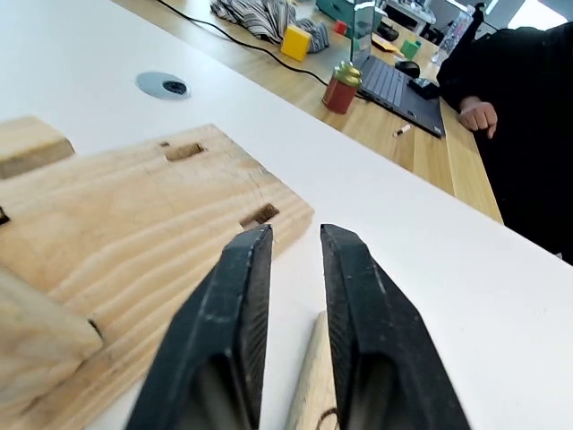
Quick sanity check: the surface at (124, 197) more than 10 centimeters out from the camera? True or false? True
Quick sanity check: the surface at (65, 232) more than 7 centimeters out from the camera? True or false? True
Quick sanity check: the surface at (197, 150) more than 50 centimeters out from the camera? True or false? False
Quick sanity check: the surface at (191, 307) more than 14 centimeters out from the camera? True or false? False
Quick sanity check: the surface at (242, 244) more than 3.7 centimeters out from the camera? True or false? True
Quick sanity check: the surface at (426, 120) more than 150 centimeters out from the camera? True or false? False
